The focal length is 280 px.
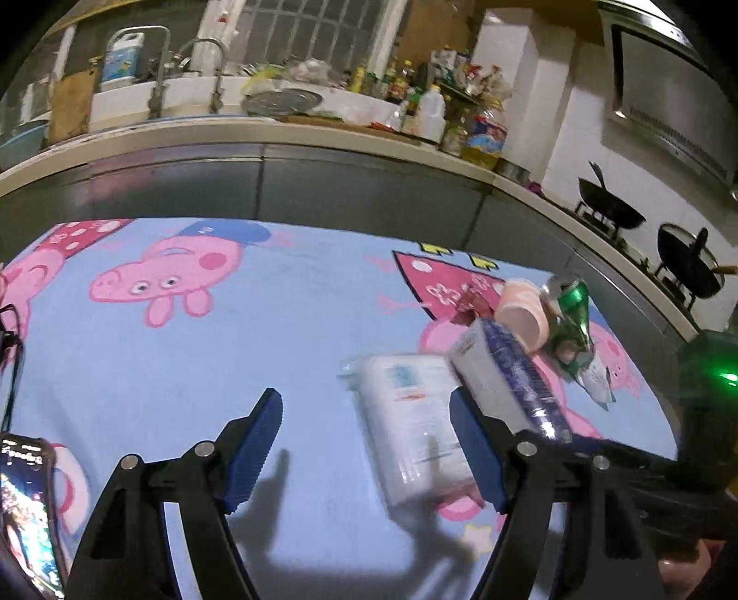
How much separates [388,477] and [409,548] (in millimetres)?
50

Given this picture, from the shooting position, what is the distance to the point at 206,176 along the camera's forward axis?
45.4cm

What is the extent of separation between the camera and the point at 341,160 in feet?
1.913

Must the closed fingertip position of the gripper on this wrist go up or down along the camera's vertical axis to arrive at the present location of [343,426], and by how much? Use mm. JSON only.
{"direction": "down", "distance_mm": 36}

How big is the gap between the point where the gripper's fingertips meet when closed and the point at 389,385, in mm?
41

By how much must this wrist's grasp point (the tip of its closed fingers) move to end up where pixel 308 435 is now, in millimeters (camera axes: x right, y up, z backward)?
(-35, -39, -34)

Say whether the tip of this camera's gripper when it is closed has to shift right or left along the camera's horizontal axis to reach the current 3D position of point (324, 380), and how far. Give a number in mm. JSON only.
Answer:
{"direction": "left", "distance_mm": 28}

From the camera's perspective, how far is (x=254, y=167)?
496 millimetres

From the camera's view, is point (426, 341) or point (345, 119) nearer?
point (426, 341)

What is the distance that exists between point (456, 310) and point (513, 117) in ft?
4.354

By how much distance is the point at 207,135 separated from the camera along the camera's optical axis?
0.397 m

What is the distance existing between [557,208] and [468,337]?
0.779 metres

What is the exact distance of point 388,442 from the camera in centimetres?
14.4

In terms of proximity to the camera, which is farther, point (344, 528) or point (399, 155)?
point (399, 155)

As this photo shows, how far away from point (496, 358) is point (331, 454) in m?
0.127

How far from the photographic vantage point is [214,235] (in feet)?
1.025

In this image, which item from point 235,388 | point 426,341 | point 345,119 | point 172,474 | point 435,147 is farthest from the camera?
point 345,119

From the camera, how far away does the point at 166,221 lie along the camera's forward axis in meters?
0.319

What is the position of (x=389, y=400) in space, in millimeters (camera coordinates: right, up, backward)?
(15, -49, -160)

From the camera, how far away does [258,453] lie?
0.283 ft

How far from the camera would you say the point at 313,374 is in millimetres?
201

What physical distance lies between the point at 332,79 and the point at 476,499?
4.367ft

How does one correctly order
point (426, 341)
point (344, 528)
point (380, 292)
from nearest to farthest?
point (344, 528)
point (426, 341)
point (380, 292)

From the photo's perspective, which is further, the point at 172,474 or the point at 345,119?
the point at 345,119

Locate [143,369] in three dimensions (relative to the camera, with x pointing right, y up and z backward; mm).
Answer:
(-162, -38, -158)

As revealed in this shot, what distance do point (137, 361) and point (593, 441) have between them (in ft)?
1.060

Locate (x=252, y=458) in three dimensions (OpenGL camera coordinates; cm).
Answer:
(-3.7, -4.6, -7.9)
